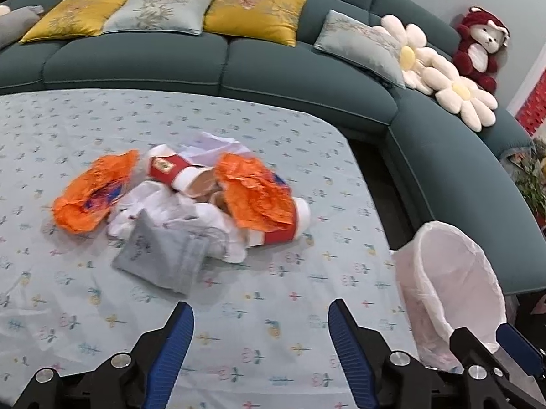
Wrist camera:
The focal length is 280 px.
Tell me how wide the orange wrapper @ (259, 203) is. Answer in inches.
2.5 in
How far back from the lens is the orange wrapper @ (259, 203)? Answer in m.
0.310 m
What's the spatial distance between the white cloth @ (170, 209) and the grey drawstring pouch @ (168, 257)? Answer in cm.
6.4 cm
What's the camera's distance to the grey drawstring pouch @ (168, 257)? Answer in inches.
10.7 in
